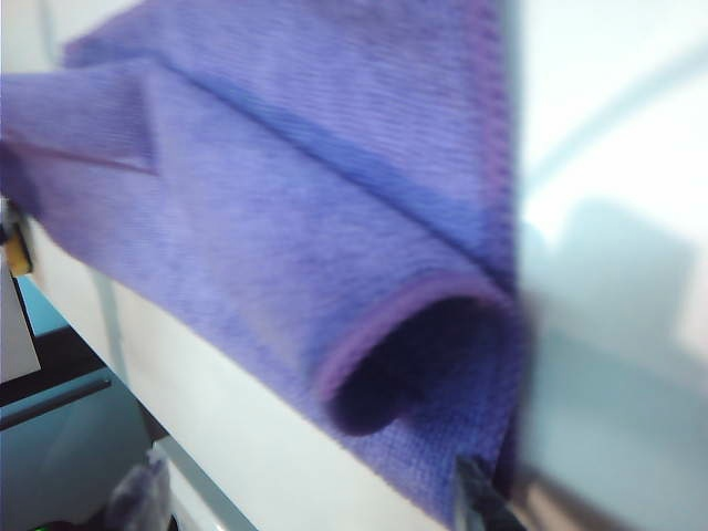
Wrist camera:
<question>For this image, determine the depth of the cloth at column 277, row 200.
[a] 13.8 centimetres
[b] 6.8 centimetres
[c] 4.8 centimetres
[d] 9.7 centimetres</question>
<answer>a</answer>
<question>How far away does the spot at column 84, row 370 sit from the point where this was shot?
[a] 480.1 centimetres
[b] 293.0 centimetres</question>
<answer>b</answer>
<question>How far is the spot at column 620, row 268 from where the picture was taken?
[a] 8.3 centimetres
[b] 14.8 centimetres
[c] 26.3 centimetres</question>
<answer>a</answer>
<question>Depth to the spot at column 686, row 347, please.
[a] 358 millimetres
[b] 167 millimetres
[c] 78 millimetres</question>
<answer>c</answer>
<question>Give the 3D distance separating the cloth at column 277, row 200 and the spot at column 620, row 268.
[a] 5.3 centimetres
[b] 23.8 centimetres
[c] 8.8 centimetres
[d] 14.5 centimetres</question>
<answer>c</answer>
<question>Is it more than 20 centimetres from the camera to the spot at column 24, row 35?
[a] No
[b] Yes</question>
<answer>b</answer>
